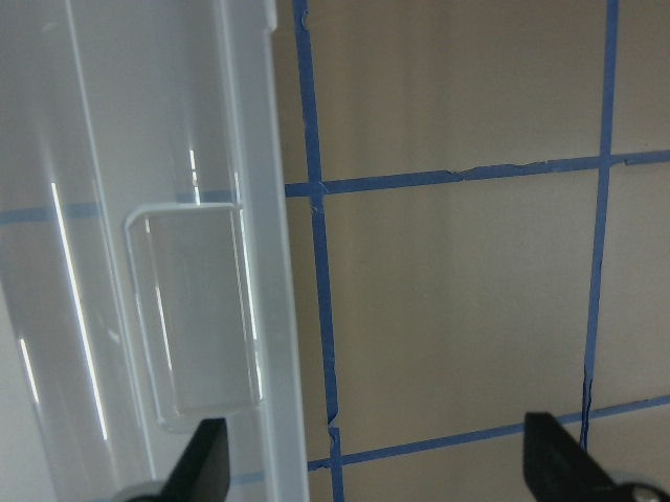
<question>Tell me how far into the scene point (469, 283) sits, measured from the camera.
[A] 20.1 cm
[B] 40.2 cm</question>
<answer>[B] 40.2 cm</answer>
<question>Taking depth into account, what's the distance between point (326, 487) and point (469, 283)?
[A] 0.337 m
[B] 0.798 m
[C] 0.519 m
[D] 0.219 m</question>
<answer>[D] 0.219 m</answer>
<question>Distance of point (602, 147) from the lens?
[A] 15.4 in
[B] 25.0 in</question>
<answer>[A] 15.4 in</answer>
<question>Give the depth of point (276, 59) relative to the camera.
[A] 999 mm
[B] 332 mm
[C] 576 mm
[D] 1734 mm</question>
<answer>[B] 332 mm</answer>
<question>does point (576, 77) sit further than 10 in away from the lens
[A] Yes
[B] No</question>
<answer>[A] Yes</answer>
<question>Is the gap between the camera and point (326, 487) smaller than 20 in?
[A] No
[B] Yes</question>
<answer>[B] Yes</answer>
